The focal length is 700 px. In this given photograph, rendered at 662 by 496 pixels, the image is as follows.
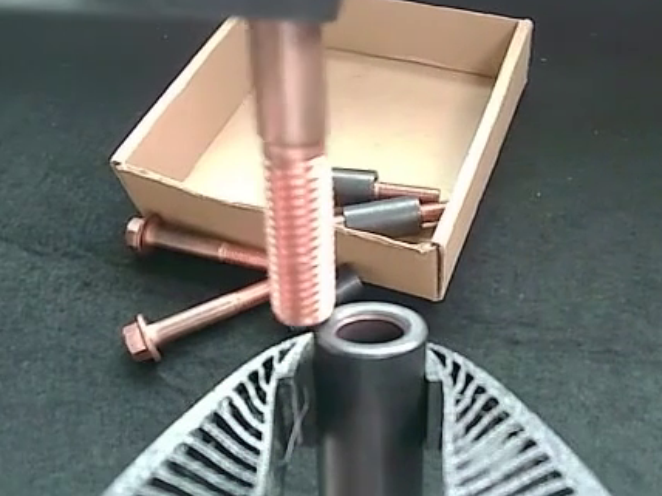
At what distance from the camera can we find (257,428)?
0.350ft

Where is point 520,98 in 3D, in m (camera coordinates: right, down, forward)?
(0.112, -0.089, 0.409)

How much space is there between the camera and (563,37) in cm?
44.1

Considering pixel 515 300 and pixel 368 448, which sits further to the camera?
pixel 515 300

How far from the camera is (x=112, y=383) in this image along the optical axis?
1.063 ft

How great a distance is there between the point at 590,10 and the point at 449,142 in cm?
16.1

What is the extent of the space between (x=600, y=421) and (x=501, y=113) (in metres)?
0.166

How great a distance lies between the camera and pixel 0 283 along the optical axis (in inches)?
14.70

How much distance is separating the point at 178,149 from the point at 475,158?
15.6 centimetres

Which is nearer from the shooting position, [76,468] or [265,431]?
[265,431]

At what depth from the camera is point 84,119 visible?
0.453 metres

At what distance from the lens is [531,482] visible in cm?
9.4

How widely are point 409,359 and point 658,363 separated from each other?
214mm

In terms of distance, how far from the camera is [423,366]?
0.122 metres

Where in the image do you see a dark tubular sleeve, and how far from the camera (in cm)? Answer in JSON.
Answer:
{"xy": [370, 439], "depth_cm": 12.2}

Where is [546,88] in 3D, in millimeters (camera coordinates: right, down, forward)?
(129, -95, 411)

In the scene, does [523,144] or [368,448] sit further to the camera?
[523,144]

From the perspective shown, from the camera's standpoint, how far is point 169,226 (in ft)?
1.186
